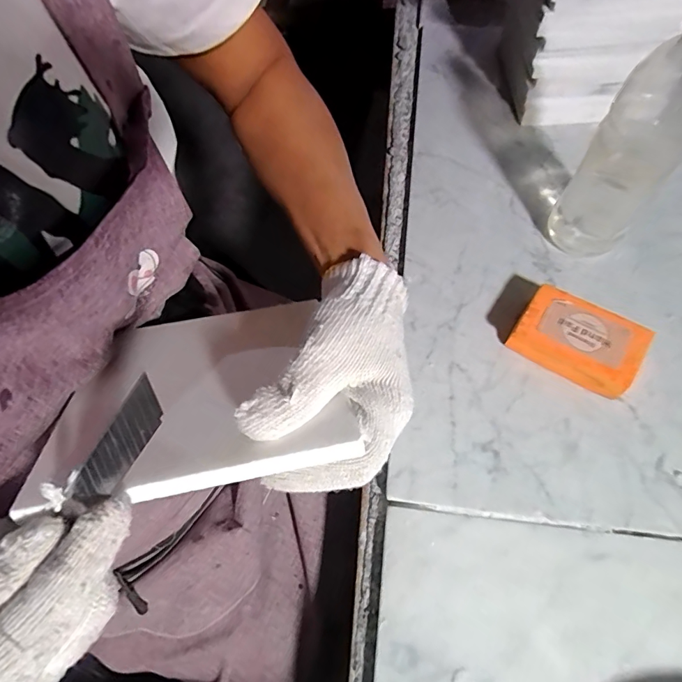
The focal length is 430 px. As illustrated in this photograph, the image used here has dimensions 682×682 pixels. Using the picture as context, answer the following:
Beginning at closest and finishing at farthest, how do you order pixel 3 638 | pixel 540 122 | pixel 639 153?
pixel 3 638 < pixel 639 153 < pixel 540 122

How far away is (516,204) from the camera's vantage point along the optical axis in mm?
437

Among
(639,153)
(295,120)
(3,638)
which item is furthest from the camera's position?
(639,153)

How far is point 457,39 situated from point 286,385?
573 millimetres

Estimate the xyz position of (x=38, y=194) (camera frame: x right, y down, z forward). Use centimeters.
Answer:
(-10.3, -5.0, 14.7)

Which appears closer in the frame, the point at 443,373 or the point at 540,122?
the point at 443,373

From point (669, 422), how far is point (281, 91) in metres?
0.38

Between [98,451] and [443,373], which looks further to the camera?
[443,373]

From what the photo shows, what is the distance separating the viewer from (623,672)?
0.894 feet

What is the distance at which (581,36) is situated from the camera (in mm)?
415

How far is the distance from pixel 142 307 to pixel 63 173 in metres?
0.16

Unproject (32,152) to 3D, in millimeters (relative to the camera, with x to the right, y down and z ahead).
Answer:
(-102, -62, 142)

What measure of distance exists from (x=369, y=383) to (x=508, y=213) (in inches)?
11.95

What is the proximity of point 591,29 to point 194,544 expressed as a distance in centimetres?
58.6

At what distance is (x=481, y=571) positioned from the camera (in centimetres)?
30.1

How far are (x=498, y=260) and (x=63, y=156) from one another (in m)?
0.36

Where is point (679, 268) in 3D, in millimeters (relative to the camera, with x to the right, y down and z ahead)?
(314, -68, 400)

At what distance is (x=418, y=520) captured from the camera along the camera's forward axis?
1.043 feet

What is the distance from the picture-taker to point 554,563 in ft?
0.99

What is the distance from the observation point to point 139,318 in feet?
1.01

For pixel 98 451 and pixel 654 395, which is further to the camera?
pixel 654 395

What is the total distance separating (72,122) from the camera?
154mm

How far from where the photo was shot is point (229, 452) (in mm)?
195
